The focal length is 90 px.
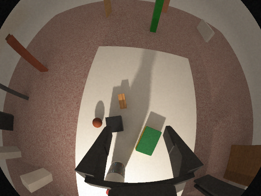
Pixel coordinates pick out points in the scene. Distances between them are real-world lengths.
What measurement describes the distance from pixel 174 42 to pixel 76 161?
2052mm

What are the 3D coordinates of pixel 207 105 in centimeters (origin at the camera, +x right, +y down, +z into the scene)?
(119.8, 12.3, 106.5)

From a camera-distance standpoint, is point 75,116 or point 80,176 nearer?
point 80,176

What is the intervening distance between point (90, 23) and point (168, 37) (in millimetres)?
1830

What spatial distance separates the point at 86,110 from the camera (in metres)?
0.391

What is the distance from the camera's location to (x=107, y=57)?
474mm

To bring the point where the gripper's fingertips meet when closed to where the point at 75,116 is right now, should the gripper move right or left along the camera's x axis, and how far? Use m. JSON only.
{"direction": "left", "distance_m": 0.694}

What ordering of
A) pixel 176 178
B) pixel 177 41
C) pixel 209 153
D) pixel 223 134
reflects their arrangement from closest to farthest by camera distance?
pixel 176 178 < pixel 209 153 < pixel 223 134 < pixel 177 41

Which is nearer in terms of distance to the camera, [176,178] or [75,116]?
[176,178]

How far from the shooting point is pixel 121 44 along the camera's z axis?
1.312 meters

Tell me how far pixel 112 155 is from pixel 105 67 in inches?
16.89

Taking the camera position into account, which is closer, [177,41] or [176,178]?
[176,178]

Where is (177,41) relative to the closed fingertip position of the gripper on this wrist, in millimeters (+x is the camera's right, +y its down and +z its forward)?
(912, -1162, 1291)

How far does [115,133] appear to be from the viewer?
0.368 metres

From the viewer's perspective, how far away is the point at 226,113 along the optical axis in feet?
3.383

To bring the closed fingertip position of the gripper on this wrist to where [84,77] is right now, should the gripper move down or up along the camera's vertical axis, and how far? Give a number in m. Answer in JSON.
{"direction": "up", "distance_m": 0.335}

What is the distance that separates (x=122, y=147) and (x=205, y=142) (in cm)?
133.5

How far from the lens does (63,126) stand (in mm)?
939

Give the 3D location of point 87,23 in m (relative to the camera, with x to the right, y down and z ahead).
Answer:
(-1.075, -1.870, 1.571)

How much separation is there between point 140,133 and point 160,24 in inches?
89.95

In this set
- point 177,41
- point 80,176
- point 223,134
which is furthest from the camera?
point 177,41

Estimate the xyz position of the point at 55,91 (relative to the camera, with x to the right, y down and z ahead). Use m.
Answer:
(-1.147, -0.096, 1.067)

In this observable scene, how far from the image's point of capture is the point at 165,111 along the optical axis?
0.399 m

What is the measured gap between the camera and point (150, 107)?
40.2 centimetres

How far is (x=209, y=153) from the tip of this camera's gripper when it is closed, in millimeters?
1643

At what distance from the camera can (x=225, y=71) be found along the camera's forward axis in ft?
4.316

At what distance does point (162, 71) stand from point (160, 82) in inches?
2.74
